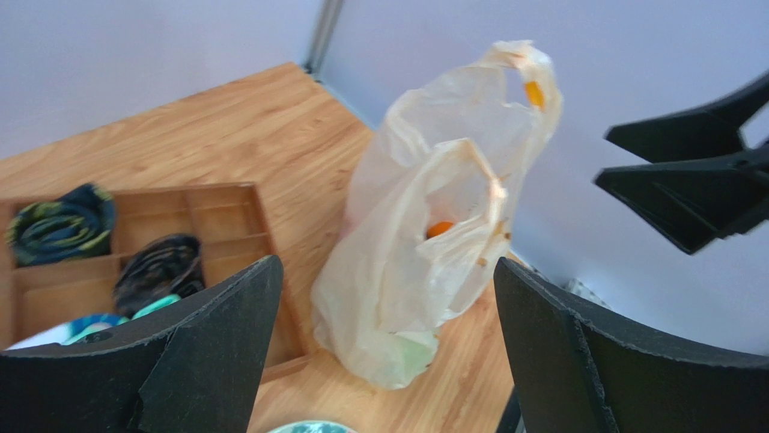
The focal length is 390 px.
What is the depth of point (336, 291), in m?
0.435
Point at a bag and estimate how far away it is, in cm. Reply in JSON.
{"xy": [458, 143], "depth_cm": 32.5}
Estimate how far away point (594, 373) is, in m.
0.078
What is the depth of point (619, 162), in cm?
64.7
